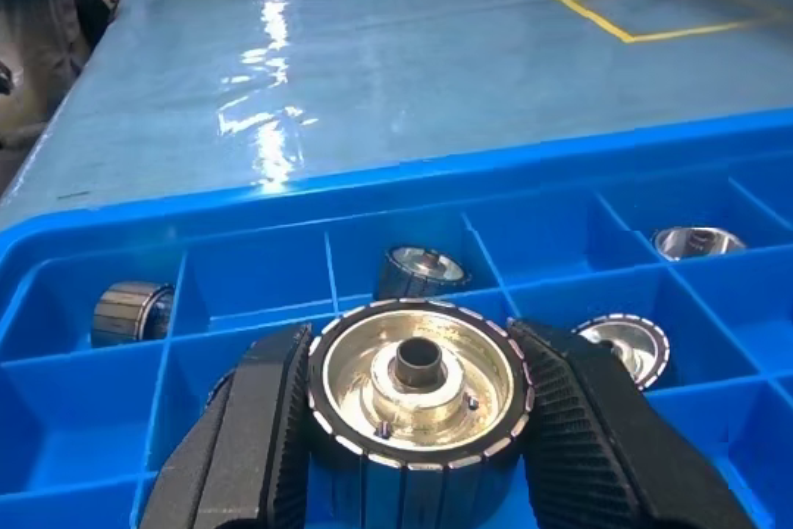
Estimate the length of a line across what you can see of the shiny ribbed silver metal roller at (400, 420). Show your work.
Physical size ~ 3.0 cm
Endpoints: (313, 420), (527, 420)
Size in pixels = 527 - 313 = 214 px
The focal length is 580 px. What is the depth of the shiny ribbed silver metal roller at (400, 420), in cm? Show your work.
Distance from the camera = focal length * physical size / size in pixels = 580 * 3.0 / 214 = 8.1 cm
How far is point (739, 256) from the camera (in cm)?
18.5
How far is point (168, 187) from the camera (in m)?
0.377
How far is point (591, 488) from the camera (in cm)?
6.8
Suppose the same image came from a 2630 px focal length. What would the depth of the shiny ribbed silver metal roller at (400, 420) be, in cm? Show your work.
Distance from the camera = focal length * physical size / size in pixels = 2630 * 3.0 / 214 = 36.9 cm
